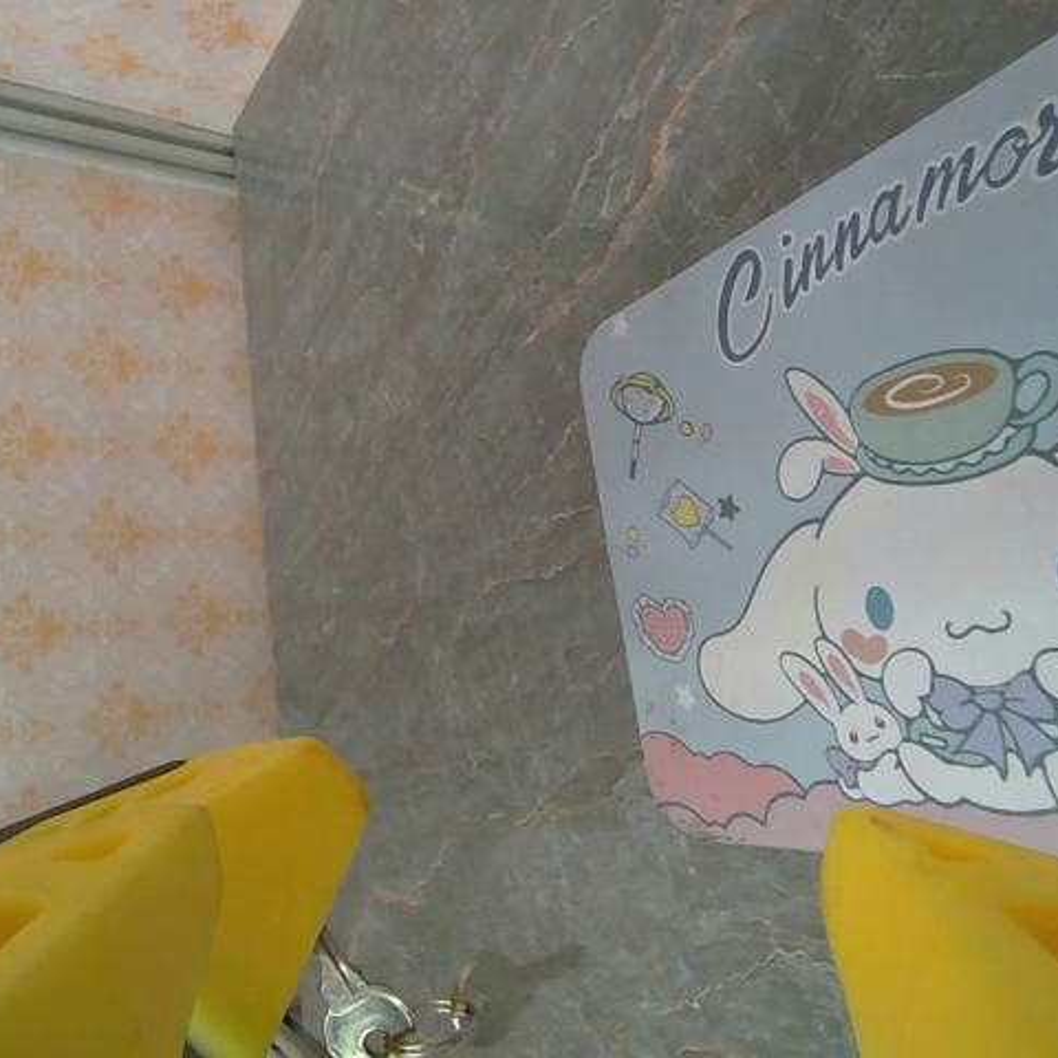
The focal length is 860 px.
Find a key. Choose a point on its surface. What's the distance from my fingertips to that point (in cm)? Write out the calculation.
Where the fingertips would meet: pixel (521, 846), depth ~ 9.3 cm
Key: pixel (497, 986), depth ~ 40.5 cm
Ahead = object depth - fingertip depth = 40.5 - 9.3 = 31.2 cm
Right of the fingertips ~ -1.0 cm
Down from the fingertips ~ 18.5 cm
Straight-line distance = sqrt(ahead**2 + right**2 + down**2) = sqrt(31.2**2 + (-1.0)**2 + 18.5**2) = 36.3 cm
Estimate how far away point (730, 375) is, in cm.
18.7
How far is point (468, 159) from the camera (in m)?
0.41
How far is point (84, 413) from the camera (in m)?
0.68
